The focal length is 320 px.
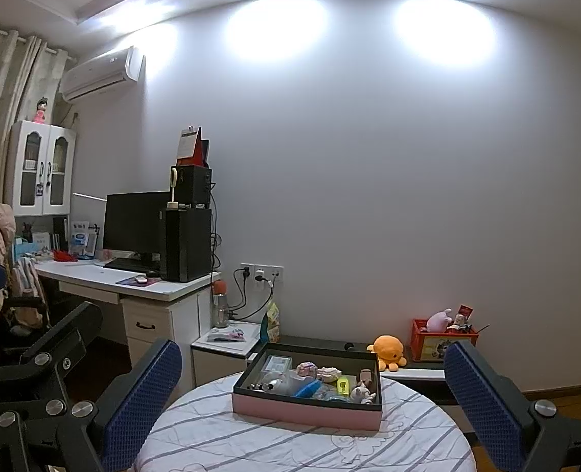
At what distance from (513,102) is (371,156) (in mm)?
976

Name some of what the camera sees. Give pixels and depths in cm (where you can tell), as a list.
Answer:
- white desk (91, 275): 152.8 cm
- red crate (441, 341)
- low white cabinet (219, 352): 141.4 cm
- orange plush toy (388, 350): 132.5 cm

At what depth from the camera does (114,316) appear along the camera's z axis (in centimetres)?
209.0

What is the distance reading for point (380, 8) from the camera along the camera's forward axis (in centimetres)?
153.8

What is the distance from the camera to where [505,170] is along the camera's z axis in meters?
1.431

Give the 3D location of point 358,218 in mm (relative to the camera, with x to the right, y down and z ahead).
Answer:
(357, -95, 1625)

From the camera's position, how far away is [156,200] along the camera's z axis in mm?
1718

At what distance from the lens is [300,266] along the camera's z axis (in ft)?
5.596

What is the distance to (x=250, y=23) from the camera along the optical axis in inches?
68.16

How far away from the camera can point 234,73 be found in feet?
5.777

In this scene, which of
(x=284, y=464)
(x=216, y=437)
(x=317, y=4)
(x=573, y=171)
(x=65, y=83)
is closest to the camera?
(x=284, y=464)

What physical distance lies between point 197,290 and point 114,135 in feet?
4.617

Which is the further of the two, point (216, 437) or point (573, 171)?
point (573, 171)

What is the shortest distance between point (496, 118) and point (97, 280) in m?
2.350

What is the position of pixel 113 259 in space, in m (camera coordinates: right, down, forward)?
(-1.252, 0.145, 1.968)

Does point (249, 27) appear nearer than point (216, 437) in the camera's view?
No

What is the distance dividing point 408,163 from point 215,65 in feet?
4.419

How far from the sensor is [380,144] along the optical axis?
5.197 feet
